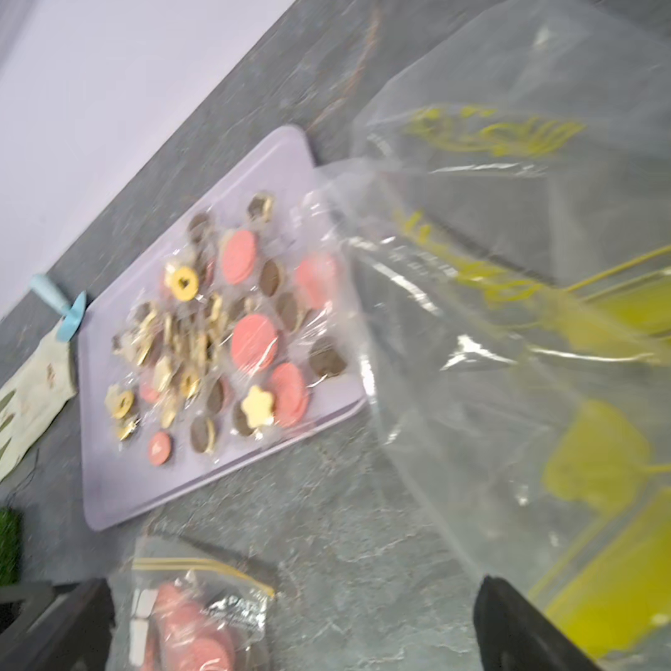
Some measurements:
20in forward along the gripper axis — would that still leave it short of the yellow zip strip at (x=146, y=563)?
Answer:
No.
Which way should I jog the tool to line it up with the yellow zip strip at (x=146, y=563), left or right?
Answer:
left
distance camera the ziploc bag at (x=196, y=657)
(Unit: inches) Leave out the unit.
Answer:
12.3
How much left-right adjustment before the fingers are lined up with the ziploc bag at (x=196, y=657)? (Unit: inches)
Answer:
left by 2.7
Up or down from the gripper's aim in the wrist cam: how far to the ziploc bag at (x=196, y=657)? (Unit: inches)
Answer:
down by 9.1
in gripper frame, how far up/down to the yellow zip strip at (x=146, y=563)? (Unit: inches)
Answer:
down by 10.2
